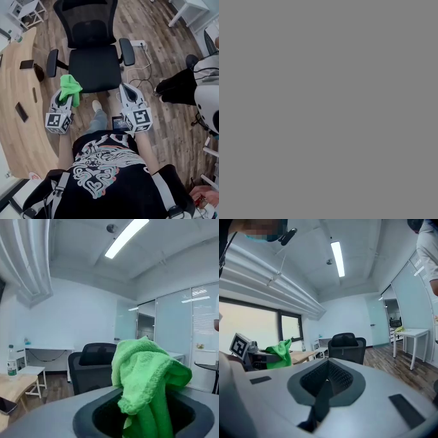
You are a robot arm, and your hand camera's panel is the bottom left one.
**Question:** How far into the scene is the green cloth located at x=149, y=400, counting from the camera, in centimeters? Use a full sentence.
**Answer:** From the viewpoint of this photo, the green cloth located at x=149, y=400 is 6 centimeters away.

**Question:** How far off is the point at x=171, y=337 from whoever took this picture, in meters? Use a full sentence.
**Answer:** From the lens, the point at x=171, y=337 is about 2.27 meters away.

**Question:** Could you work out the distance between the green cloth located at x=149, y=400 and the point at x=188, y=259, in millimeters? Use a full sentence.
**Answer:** Taking depth into account, the green cloth located at x=149, y=400 and the point at x=188, y=259 are 3508 millimeters apart.

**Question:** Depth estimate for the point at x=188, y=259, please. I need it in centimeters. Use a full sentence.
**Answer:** The depth of the point at x=188, y=259 is 187 centimeters.

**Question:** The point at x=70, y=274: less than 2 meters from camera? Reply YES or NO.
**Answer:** NO.

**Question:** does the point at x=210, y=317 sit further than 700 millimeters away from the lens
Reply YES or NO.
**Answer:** YES.

